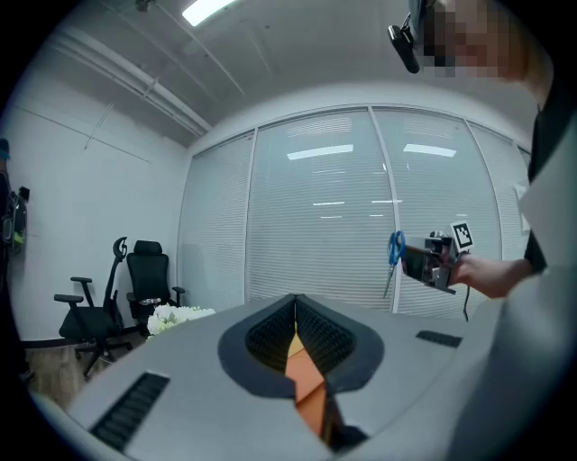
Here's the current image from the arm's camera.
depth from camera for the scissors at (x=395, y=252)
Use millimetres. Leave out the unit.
261
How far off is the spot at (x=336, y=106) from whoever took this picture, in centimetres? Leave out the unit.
95.2
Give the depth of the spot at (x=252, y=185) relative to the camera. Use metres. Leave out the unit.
1.133
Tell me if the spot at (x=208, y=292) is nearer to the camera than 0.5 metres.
no
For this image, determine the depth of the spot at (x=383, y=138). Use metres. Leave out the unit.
0.819
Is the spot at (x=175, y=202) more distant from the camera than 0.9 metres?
yes
